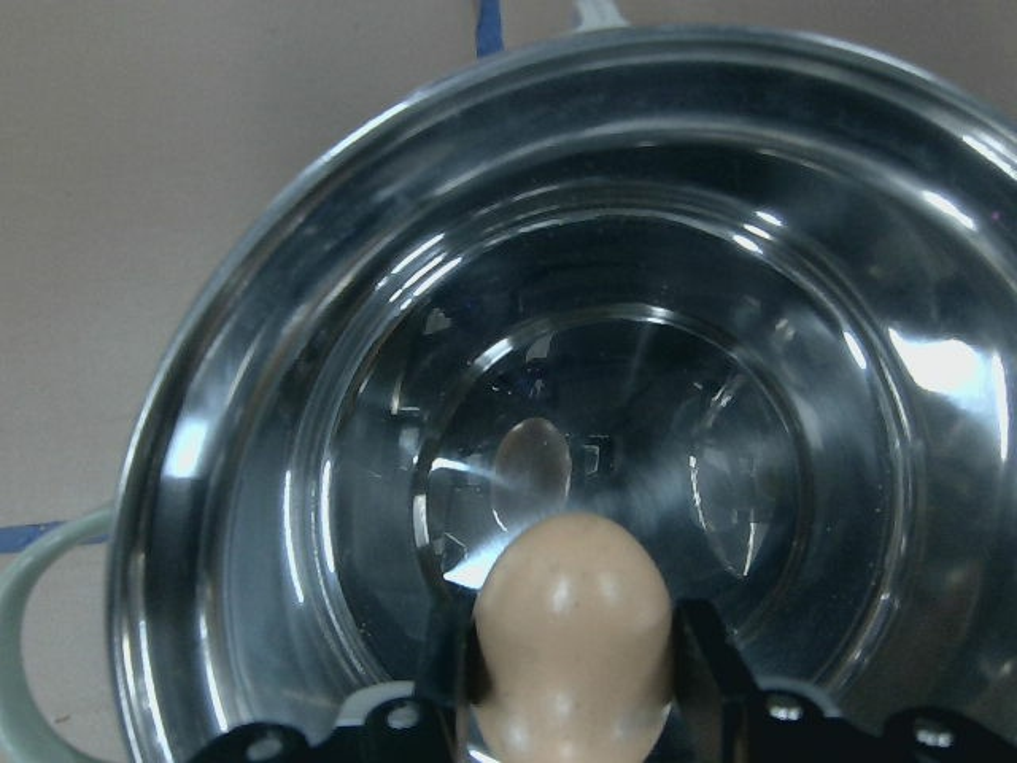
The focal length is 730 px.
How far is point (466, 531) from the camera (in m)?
0.23
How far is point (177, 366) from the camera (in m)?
0.14
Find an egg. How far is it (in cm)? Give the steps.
Position in the image: (574, 603)
Edges: (477, 637), (669, 637)
Size in the image = 669 − 477 = 192 px
Real size ≈ 3.7 cm
Distance from the camera = focal length × real size / size in the image = 730 × 3.7 / 192 = 14.1 cm
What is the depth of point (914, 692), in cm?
20.9
